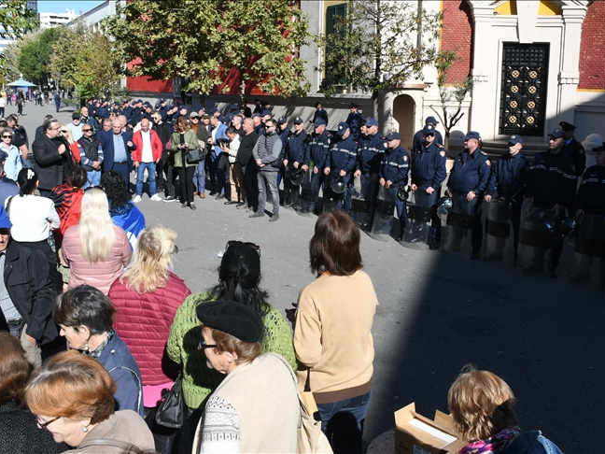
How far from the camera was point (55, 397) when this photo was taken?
3003 millimetres

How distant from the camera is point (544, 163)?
31.9ft

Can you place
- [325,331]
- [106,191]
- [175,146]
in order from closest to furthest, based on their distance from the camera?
[325,331]
[106,191]
[175,146]

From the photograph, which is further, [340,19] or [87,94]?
[87,94]

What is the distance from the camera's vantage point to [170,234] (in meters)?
4.95

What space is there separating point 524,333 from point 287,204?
25.8ft

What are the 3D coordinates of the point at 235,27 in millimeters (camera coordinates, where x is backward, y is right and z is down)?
(-22787, -2138, -6398)

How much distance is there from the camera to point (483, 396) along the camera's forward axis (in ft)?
10.4

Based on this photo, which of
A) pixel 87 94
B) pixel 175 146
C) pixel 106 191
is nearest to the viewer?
pixel 106 191

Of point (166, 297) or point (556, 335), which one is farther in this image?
point (556, 335)

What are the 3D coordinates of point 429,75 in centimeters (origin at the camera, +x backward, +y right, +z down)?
(-2131, 386, -459)

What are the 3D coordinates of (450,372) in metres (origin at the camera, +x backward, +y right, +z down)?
(-6.54, 1.38, 1.35)

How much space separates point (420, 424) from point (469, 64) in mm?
19327

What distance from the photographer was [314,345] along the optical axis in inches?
153

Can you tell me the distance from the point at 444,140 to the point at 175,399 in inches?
726

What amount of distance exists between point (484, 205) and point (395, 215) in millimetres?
1823

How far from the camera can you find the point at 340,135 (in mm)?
13624

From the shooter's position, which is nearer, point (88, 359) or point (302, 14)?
point (88, 359)

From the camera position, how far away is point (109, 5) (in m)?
56.6

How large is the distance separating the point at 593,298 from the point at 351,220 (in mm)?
5626

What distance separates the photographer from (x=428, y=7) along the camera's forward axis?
2115 centimetres

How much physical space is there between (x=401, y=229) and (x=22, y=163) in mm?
6975

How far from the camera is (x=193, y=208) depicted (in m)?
14.6
